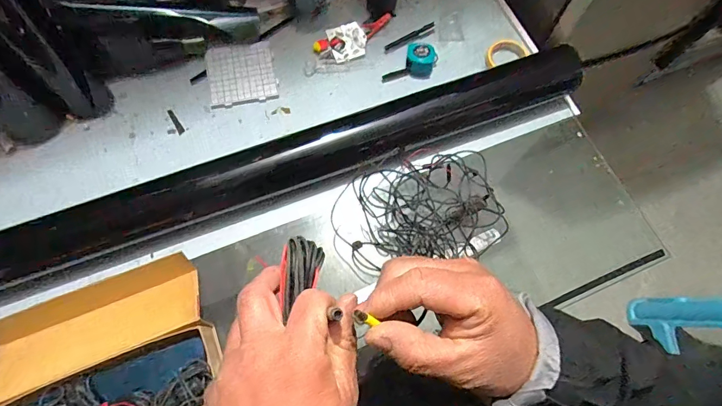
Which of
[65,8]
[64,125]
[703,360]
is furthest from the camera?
[703,360]

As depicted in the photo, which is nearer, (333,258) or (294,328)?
(294,328)

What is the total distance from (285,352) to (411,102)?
2.579 feet

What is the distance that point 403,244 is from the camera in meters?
0.785

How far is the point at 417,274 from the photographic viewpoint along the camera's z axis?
0.245 meters

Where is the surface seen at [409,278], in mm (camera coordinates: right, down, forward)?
(29, 46, 245)

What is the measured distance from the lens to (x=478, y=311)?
0.241 m

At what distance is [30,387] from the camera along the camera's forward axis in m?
0.623

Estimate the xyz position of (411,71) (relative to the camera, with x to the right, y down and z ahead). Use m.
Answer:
(0.115, -0.297, 0.916)

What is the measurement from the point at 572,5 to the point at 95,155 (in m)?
1.067

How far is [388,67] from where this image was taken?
3.010 feet

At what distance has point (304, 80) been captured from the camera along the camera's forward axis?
2.974ft

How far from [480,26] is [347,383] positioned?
0.970 m

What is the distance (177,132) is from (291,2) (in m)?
0.382

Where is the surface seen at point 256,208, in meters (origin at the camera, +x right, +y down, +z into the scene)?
(-0.244, 0.012, 0.942)

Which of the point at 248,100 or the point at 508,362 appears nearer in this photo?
the point at 508,362

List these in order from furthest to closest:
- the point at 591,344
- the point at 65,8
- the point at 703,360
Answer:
1. the point at 703,360
2. the point at 65,8
3. the point at 591,344

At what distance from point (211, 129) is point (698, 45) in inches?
79.76

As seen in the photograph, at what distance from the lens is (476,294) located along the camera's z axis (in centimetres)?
24.5

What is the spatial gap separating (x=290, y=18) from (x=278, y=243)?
1.705ft

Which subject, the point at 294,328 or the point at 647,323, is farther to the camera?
the point at 647,323

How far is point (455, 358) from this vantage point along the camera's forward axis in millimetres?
244

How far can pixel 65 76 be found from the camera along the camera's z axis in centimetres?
76.8
